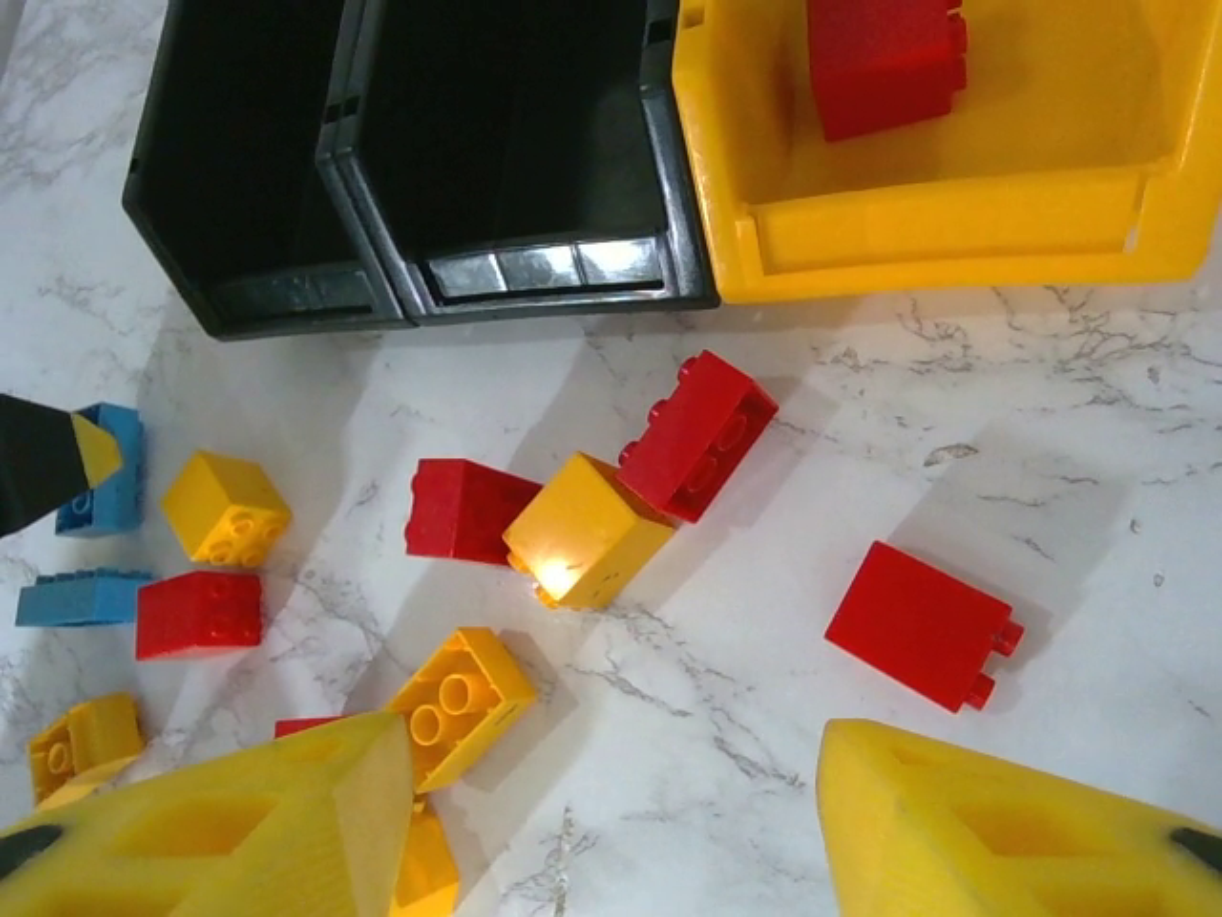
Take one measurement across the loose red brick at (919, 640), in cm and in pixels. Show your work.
Actual size ~ 3.1 cm
Edges: (897, 681), (953, 579)
Size in the image = sqrt((953 - 897)**2 + (681 - 579)**2) = 116 px
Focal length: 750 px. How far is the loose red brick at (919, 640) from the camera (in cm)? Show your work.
Distance from the camera = focal length * actual size / size in the image = 750 * 3.1 / 116 = 20.0 cm
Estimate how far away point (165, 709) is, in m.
0.348
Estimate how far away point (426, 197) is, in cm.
27.2
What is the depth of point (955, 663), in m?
0.194
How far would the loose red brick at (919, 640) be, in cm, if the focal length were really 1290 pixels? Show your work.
Distance from the camera = focal length * actual size / size in the image = 1290 * 3.1 / 116 = 34.5 cm
